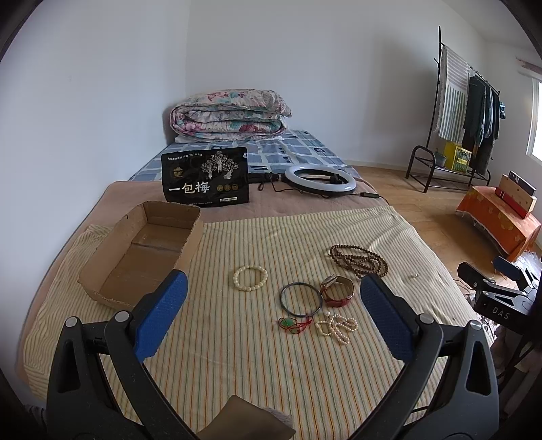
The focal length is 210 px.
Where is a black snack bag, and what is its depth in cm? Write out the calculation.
Position in the image: (206, 176)
Opposite edges: (203, 149), (207, 207)
Size in pixels = sqrt((207 - 203)**2 + (207 - 149)**2) = 58 px
Actual size ~ 15.5 cm
Depth = focal length * actual size / size in pixels = 210 * 15.5 / 58 = 56.1 cm
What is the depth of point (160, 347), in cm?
22.7
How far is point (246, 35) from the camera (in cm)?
120.4
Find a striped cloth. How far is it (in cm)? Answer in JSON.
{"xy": [237, 338], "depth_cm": 25.9}
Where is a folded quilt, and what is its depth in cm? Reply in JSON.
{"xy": [230, 115], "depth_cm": 115.1}
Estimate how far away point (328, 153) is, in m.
1.129
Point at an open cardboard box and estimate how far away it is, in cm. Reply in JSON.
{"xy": [144, 250], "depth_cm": 37.7}
